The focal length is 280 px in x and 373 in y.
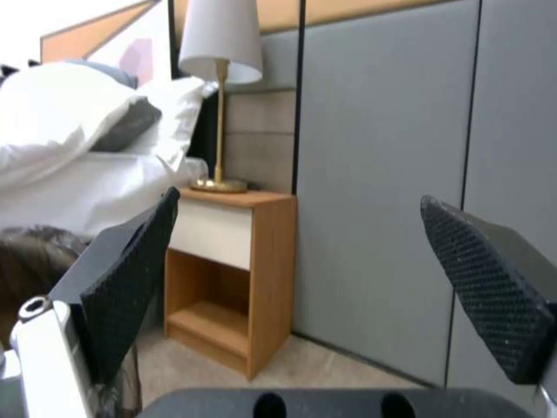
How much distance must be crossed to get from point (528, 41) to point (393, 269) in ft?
1.964

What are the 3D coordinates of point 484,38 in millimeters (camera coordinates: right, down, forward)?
(581, -367, 789)

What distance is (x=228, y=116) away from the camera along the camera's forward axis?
123.4 cm

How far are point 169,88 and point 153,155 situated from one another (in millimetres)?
290

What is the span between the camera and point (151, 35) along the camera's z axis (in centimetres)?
133.7

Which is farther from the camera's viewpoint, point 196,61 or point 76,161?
point 196,61

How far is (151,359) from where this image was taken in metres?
0.932

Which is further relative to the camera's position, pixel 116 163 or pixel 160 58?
pixel 160 58

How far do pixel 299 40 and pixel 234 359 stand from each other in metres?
0.880

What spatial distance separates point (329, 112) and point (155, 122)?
0.662 m

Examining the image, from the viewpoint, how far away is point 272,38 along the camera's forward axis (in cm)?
110.3

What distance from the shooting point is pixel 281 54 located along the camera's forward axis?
1.091 m

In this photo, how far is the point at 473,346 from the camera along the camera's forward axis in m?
0.853

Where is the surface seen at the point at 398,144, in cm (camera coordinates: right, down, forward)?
(38.9, -16.4, 92.1)

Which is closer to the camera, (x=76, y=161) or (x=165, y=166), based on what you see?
(x=76, y=161)

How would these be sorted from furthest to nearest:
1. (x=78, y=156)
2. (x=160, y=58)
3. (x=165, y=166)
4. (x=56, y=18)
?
1. (x=56, y=18)
2. (x=160, y=58)
3. (x=165, y=166)
4. (x=78, y=156)

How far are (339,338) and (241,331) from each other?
367mm

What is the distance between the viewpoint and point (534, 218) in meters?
0.764

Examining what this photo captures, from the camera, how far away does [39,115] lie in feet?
2.429

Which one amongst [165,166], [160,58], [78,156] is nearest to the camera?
[78,156]

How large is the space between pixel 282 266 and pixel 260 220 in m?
0.224

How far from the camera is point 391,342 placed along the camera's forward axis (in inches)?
38.27

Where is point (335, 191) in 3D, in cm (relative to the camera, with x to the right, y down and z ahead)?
(20.7, -5.4, 103.6)
